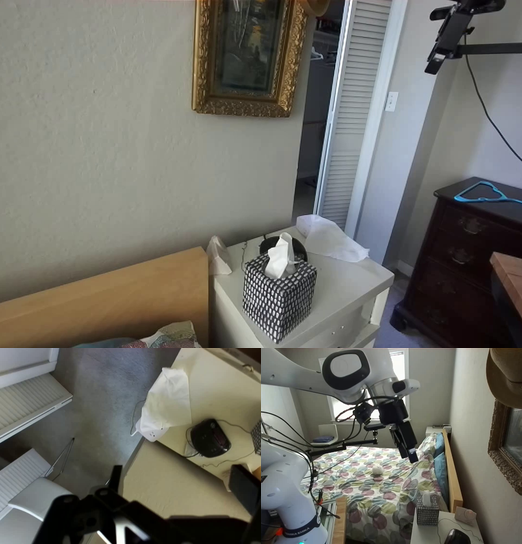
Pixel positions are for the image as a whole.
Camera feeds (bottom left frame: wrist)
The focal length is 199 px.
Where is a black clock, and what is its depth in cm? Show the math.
Position in the image: (211, 437)
Edge pixels: (198, 423), (219, 455)
Size in the image = √((219 − 198)² + (455 − 423)²) = 38 px
True size ≈ 12.9 cm
Depth = focal length × true size / size in the image = 199 × 12.9 / 38 = 67.6 cm
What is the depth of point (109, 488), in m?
0.12
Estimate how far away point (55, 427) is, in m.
1.94
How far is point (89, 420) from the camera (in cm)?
174.2
